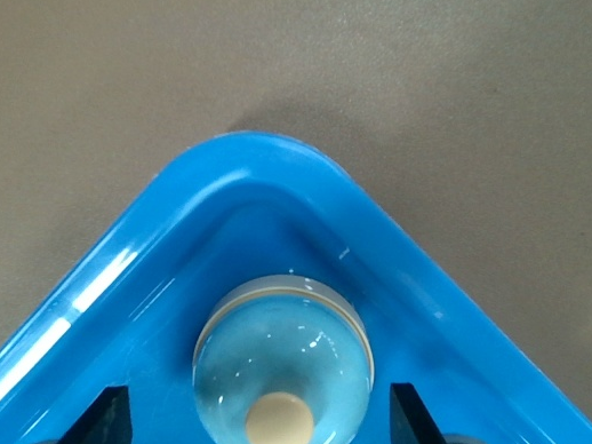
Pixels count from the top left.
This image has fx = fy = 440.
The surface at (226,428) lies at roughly 13 centimeters from the camera.
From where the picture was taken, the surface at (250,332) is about 13 centimeters away.
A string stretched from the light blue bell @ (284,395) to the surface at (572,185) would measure 12 centimeters.
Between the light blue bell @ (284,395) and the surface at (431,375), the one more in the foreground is the light blue bell @ (284,395).
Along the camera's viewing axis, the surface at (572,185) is 16 centimeters out.
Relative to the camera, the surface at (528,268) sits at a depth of 16 centimeters.
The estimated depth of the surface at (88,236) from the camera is 16 centimeters.
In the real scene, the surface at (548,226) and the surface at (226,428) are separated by 13 centimeters, point to point.
